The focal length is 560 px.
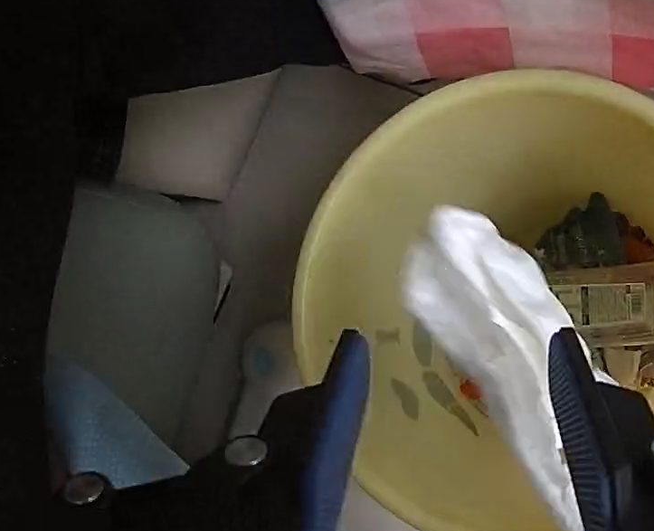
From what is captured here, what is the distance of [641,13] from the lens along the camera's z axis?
6.28 inches

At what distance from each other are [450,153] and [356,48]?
0.07m

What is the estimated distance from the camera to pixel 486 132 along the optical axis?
21.9 centimetres

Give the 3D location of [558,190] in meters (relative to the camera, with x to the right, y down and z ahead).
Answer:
(0.106, -0.034, 0.239)

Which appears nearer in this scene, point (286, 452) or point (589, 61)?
point (286, 452)

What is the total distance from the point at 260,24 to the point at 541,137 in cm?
15.2

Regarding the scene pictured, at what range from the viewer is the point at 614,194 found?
226 mm

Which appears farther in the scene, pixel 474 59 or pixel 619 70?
pixel 474 59

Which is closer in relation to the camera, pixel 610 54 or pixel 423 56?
pixel 610 54

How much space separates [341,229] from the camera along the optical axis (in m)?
0.23

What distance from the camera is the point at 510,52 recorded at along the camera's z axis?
0.747 feet

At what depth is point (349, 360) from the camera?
10.5cm

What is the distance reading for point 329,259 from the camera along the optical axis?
0.24 metres

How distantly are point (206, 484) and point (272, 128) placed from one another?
0.55 m

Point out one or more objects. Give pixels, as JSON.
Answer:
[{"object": "printed wrapper", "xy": [614, 306]}, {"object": "white tissue", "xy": [488, 319]}]

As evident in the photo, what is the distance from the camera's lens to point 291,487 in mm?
77

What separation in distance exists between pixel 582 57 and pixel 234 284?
0.46m

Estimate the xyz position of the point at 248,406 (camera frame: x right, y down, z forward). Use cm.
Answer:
(-8.2, 14.0, 54.1)
